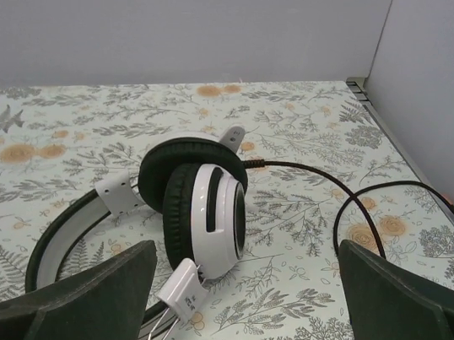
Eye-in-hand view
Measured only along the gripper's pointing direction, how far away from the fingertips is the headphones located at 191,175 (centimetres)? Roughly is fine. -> about 11 centimetres
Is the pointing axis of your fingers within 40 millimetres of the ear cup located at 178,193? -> no
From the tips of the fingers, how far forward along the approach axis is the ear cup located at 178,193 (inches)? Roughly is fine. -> about 4 inches
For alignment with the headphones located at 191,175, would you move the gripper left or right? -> left
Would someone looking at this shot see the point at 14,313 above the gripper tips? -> no
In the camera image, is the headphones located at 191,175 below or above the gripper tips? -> above
